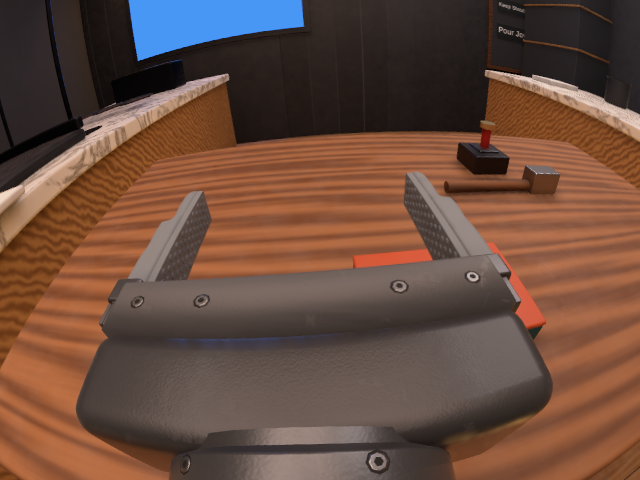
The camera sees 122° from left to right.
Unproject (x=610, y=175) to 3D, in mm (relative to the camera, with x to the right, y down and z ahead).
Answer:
(903, -200, 607)

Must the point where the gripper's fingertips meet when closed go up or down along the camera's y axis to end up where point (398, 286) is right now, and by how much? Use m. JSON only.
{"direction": "down", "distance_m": 0.036}

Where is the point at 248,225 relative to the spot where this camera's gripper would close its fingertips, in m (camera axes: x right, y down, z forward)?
(-0.109, 0.000, 0.323)

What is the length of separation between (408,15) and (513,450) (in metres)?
3.723

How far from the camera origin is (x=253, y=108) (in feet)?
10.582

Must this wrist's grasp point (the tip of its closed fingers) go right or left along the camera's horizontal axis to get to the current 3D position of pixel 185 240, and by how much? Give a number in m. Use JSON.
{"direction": "left", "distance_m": 0.053}

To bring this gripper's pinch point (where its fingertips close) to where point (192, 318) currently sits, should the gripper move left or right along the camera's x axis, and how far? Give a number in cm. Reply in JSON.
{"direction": "left", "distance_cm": 2.3}

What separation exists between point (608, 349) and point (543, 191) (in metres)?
0.392

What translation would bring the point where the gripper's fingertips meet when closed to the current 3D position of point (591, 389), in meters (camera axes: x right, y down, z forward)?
(0.295, 0.182, 0.034)

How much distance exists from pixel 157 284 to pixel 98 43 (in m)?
4.343

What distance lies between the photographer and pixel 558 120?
131.2cm

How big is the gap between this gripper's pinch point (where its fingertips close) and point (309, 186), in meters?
0.429

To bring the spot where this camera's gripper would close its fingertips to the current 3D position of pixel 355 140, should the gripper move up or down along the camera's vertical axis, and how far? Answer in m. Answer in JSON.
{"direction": "up", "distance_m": 0.251}

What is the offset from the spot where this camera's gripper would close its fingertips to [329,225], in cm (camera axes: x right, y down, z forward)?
(2.3, 0.2, 30.7)

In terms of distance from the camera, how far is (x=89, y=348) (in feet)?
0.943

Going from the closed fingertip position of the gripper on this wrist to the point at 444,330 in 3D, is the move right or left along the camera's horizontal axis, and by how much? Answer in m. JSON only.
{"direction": "right", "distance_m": 0.035}

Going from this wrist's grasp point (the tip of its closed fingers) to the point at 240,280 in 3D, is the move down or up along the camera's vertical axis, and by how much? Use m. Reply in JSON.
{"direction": "down", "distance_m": 0.035}

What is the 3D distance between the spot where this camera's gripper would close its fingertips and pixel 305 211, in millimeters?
347

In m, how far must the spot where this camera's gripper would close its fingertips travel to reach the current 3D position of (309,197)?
0.388

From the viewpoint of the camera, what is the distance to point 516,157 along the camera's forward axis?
683mm
